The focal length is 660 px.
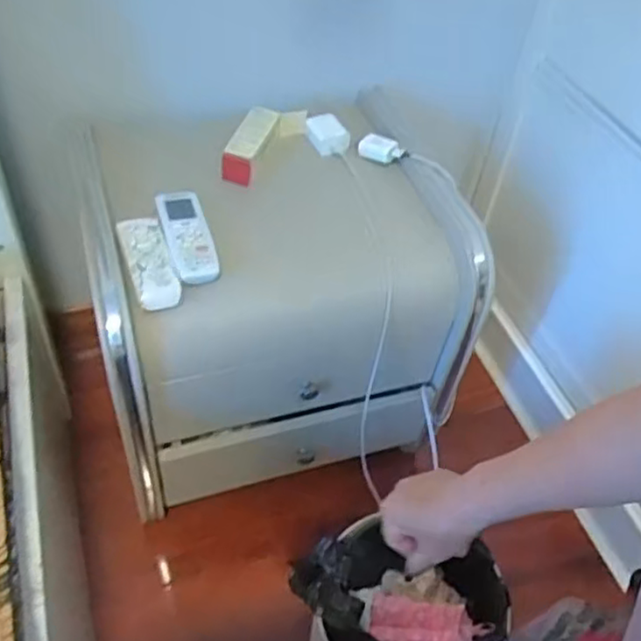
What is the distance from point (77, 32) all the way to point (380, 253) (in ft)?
2.222

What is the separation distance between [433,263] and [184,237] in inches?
13.24

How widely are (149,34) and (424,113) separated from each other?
49.3 cm

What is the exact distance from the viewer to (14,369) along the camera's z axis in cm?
76.6

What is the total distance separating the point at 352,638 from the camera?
69.5cm

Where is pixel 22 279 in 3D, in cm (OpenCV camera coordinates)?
(-39.9, -5.5, 88.9)

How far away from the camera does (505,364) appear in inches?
49.35

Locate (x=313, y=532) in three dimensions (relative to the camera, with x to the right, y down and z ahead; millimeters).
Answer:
(-10, 333, 1042)

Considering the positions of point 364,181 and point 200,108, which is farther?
point 200,108

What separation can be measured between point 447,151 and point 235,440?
0.599m

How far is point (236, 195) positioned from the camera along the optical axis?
89.6 cm

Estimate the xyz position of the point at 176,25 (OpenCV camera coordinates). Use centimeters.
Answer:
(-24.4, -50.0, 112.7)

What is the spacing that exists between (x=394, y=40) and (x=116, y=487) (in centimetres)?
90.4

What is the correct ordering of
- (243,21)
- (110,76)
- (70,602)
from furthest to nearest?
(110,76)
(243,21)
(70,602)

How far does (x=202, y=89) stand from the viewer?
4.226 ft

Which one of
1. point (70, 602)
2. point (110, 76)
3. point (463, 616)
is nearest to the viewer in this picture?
point (463, 616)

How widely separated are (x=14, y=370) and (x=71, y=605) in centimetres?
36.9

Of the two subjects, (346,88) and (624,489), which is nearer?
(624,489)

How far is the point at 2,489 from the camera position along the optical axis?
622mm

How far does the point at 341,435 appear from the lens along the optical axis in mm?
969

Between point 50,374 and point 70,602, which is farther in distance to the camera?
point 50,374

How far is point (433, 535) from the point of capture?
0.546 m

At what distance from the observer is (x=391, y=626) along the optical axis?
758 millimetres
